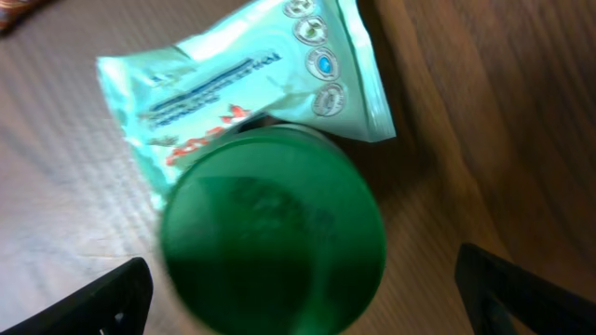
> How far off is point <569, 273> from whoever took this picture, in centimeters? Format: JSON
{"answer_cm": 16.8}
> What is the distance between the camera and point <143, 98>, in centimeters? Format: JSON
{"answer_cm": 14.0}
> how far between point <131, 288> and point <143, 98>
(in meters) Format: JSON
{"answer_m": 0.089}
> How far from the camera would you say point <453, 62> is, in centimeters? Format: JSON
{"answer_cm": 15.3}
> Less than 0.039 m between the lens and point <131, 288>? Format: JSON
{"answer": false}
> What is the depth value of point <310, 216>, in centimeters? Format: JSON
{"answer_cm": 8.2}
